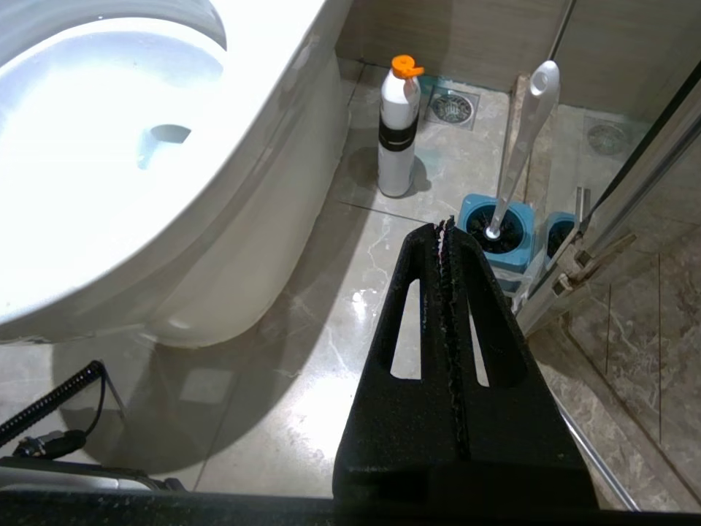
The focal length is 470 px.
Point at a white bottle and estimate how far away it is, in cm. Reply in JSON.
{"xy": [401, 93], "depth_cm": 65.6}
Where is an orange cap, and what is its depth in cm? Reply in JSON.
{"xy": [404, 63], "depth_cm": 64.1}
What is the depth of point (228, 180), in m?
0.41
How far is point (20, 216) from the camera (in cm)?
48.6
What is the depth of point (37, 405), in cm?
67.4
